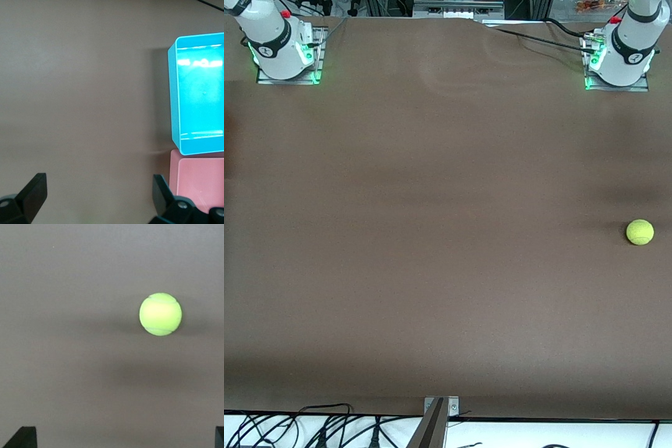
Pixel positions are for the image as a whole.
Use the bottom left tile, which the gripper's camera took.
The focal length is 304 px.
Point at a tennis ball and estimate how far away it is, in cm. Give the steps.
Location: (161, 314)
Edge pixels: (139, 314), (182, 314)
Apparent size = 182 − 139 = 43 px
Real size ≈ 6.6 cm
Distance = focal length × real size ÷ apparent size = 304 × 6.6 ÷ 43 = 46.7 cm
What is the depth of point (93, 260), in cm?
49.5
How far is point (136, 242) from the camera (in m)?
0.484
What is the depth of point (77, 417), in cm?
55.2
